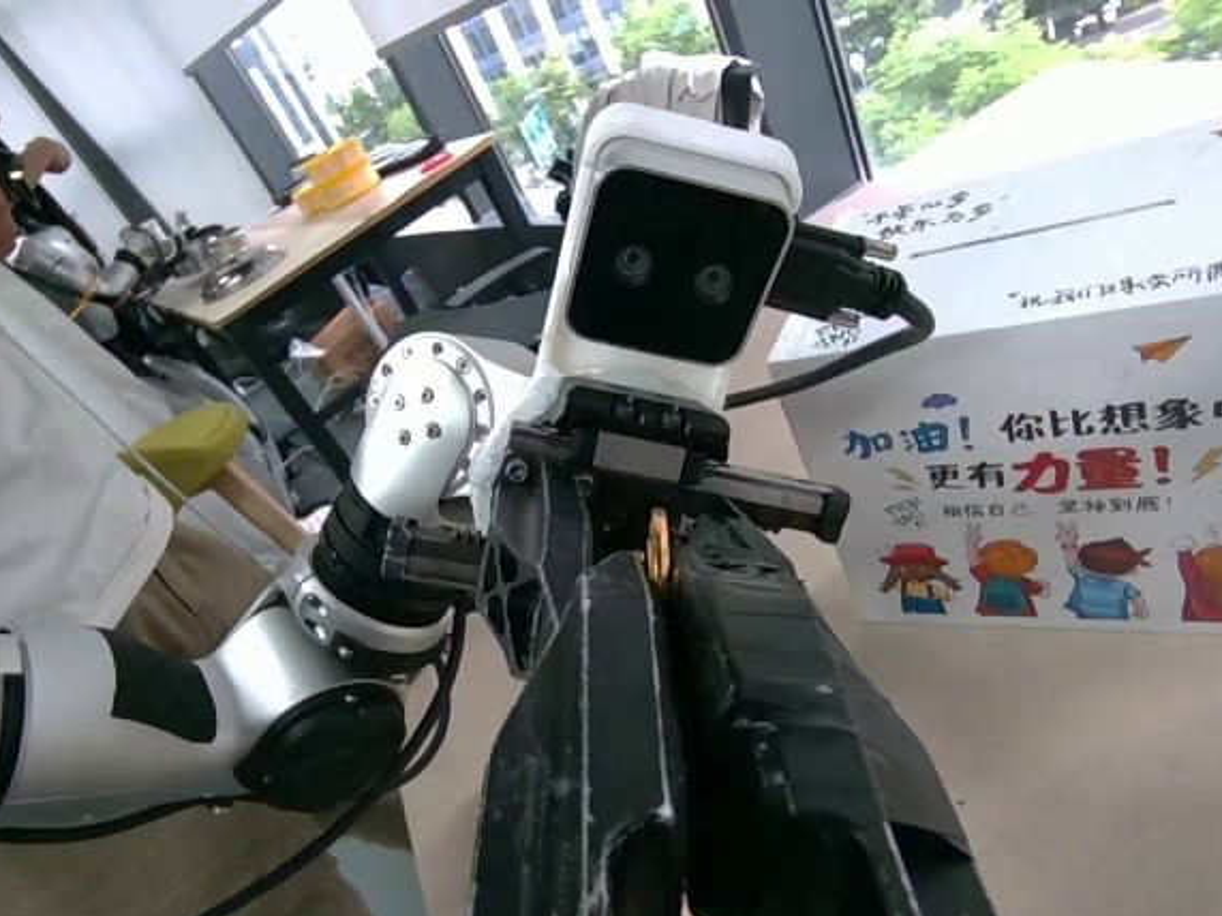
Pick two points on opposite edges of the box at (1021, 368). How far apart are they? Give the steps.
True size: about 17.5 cm
Opposite edges: (1021, 172), (1021, 626)
Size in the image = 626 - 172 = 454 px
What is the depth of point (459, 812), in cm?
41.1
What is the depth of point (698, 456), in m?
0.172
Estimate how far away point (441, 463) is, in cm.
28.4
